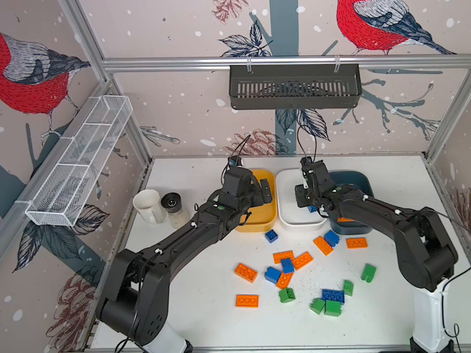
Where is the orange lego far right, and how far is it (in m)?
(351, 243), 0.972 m
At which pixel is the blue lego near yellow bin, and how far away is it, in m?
(271, 235), 0.979 m
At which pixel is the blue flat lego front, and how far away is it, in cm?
(327, 294), 85.4 cm
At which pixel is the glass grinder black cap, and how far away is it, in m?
(172, 201), 0.951 m
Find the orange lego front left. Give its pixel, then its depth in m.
(244, 300), 0.853 m
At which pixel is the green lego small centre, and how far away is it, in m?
(348, 286), 0.860 m
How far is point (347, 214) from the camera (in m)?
0.698
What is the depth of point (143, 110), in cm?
108.9
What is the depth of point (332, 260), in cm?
94.6
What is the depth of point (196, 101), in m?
1.084
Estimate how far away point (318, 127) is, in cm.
118.7
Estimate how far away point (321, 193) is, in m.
0.773
